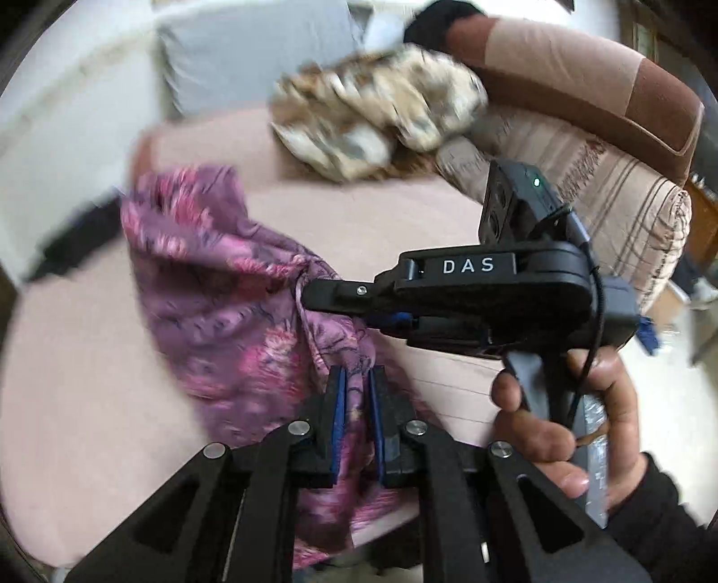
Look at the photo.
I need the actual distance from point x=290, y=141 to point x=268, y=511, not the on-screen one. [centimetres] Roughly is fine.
66 cm
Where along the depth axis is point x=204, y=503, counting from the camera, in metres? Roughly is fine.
0.04 m
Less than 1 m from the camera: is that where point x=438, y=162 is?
Yep
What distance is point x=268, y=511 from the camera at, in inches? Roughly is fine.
2 in
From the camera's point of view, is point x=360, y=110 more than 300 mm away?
Yep
